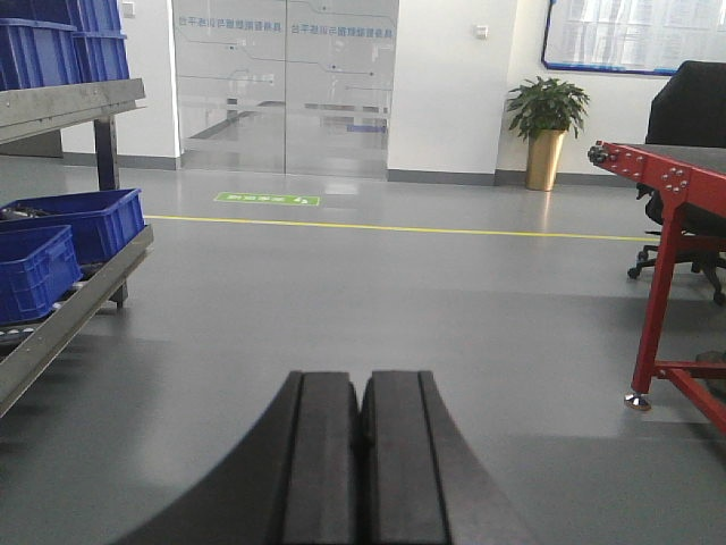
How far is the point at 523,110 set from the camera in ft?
14.628

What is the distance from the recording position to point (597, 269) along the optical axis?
9.437 ft

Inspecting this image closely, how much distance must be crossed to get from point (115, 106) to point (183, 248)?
1.187 meters

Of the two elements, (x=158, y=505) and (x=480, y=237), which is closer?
(x=158, y=505)

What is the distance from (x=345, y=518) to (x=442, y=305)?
7.559 ft

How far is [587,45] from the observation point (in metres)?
4.472

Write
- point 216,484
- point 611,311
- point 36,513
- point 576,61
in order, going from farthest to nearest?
point 576,61
point 611,311
point 36,513
point 216,484

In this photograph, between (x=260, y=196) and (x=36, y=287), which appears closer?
(x=36, y=287)

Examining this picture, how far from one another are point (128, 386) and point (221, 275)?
88.7 cm

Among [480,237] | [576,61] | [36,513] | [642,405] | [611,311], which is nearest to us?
[36,513]

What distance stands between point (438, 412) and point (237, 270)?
8.436 ft

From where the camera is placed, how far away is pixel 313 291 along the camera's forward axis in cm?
241.8

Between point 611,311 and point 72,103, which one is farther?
point 611,311

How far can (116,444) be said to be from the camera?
1467 mm

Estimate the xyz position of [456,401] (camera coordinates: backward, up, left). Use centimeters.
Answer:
(-171.6, -46.0, -30.7)

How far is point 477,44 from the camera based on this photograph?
4.330 m

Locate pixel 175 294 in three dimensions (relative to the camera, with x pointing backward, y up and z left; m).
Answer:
(-2.332, -0.186, 0.745)

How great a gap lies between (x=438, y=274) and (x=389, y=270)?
232mm

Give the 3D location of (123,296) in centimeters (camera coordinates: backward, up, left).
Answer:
(-221.8, -18.5, 91.2)

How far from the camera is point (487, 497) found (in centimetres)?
8.1

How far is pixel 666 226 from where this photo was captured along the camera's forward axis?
5.697 feet

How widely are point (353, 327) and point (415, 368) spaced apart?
0.318 meters

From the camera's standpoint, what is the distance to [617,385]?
1.854 metres
